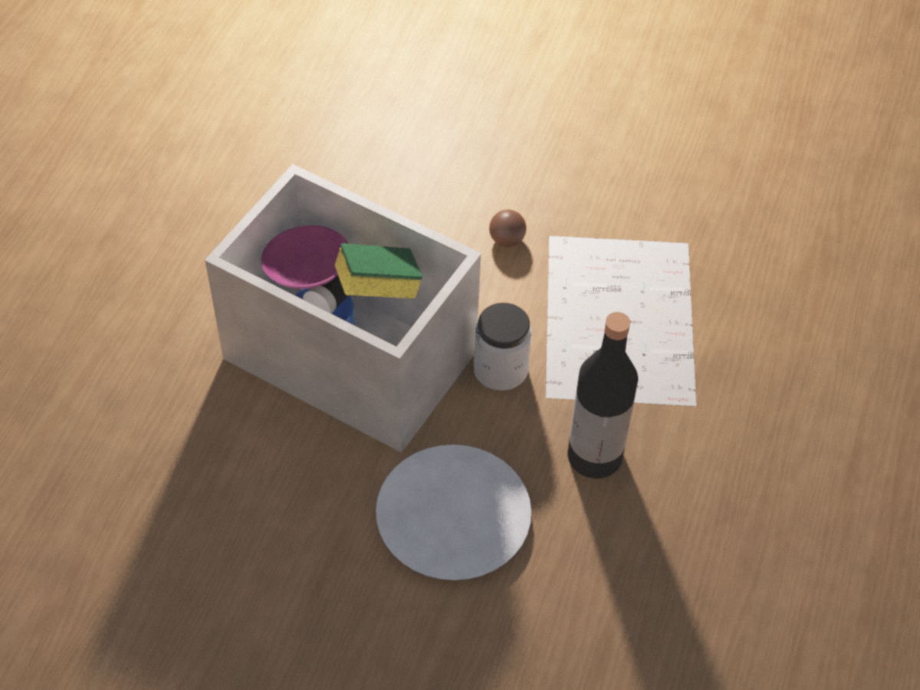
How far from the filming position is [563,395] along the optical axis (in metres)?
2.104

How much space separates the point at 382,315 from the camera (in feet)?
7.144

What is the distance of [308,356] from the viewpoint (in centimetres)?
199.0

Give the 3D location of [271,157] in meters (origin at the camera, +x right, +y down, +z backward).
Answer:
(-0.296, -0.295, -2.362)

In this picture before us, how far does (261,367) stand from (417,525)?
32.3 cm

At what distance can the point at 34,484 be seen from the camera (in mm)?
2002

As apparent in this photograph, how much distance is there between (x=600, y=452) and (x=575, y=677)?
0.297m

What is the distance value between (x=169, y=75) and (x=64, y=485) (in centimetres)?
78.5

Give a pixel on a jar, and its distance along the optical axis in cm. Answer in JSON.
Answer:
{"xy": [502, 346], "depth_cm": 202.1}

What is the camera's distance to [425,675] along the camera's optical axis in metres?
1.852

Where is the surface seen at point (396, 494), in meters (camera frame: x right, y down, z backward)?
(-0.084, 0.198, -1.991)

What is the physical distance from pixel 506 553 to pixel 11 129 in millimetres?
1082

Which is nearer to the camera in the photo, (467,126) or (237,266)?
(237,266)

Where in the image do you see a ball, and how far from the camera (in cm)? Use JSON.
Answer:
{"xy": [507, 228], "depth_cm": 221.9}

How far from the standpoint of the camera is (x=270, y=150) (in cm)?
237.1

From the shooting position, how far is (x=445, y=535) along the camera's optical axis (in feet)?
6.443

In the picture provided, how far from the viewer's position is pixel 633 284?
222.5cm

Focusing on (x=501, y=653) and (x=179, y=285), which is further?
(x=179, y=285)

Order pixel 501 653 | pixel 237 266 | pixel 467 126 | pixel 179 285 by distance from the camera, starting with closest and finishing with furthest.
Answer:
pixel 501 653 → pixel 237 266 → pixel 179 285 → pixel 467 126
